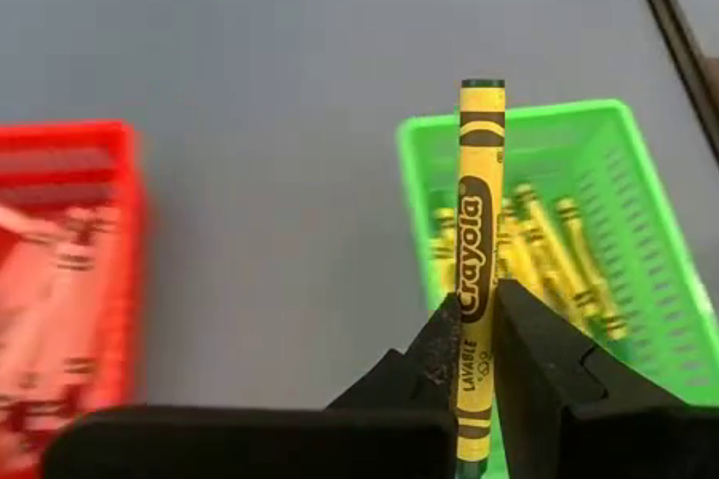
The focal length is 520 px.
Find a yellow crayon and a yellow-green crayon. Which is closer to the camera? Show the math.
Yellow crayon: pixel (568, 211), depth ≈ 27.4 cm
Yellow-green crayon: pixel (483, 93), depth ≈ 9.6 cm
Comparison: 9.6 < 27.4
Closer: yellow-green crayon
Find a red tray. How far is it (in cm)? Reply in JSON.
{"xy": [45, 168], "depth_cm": 22.9}
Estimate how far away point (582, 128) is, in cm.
25.5
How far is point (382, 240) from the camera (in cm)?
27.1
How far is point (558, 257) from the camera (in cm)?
26.3
